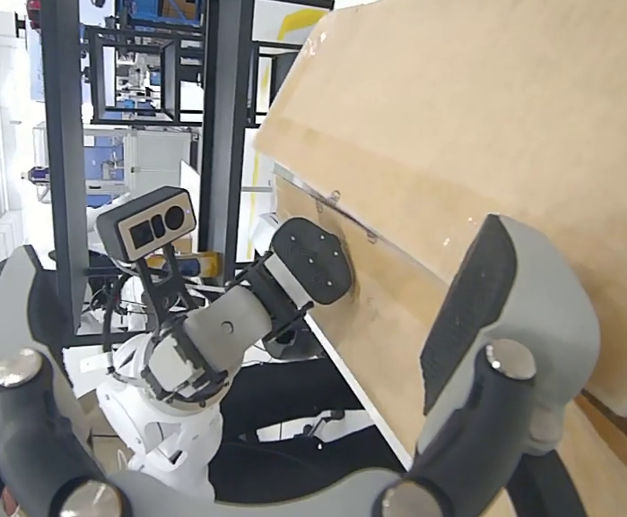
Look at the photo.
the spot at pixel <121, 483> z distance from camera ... 2.5 inches.
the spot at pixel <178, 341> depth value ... 10.6 inches.
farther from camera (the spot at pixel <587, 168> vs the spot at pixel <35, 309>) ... The spot at pixel <587, 168>.
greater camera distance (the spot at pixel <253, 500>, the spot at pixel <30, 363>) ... The spot at pixel <253, 500>.
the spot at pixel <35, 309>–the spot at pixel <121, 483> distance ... 1.8 inches.
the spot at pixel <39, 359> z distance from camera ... 3.1 inches.
